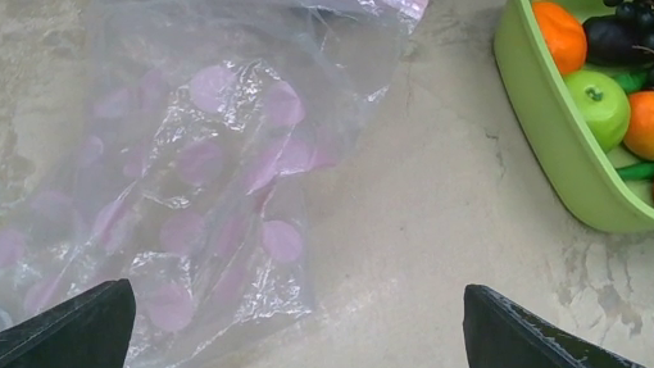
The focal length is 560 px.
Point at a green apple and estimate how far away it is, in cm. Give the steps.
Position in the image: (598, 94)
Opposite edges: (583, 69), (623, 137)
Apparent span = sqrt((623 - 583)^2 + (137 - 69)^2) = 79 px
True span: about 6.5 cm
Distance from the camera = focal length * true span / apparent span = 560 * 6.5 / 79 = 46.1 cm
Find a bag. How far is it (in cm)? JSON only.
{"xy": [186, 200], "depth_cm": 29.1}
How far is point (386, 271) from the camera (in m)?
0.413
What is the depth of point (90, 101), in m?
0.392
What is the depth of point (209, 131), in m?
0.289
